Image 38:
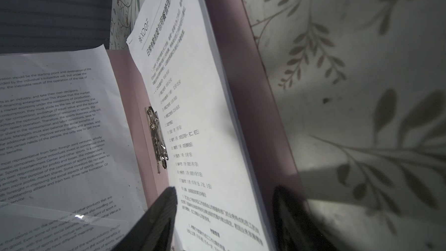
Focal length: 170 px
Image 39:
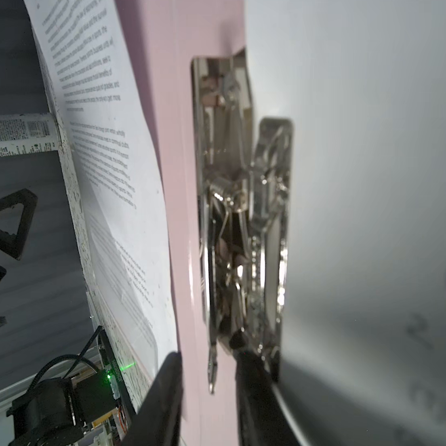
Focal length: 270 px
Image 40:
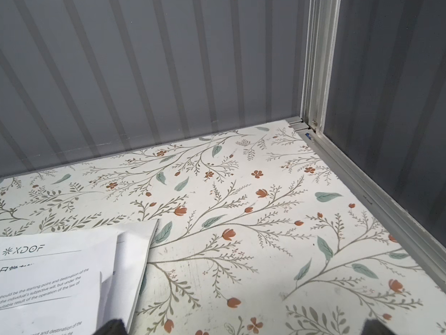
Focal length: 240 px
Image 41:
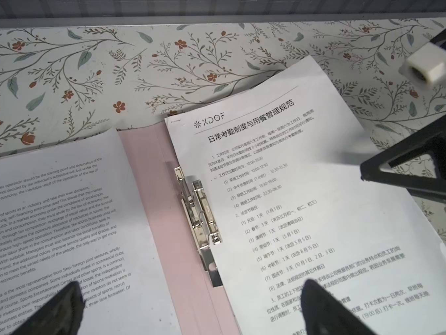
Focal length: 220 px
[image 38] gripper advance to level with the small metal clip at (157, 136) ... 0.146 m
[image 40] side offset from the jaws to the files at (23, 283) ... left by 0.222 m
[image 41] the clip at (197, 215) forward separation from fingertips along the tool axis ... 0.148 m
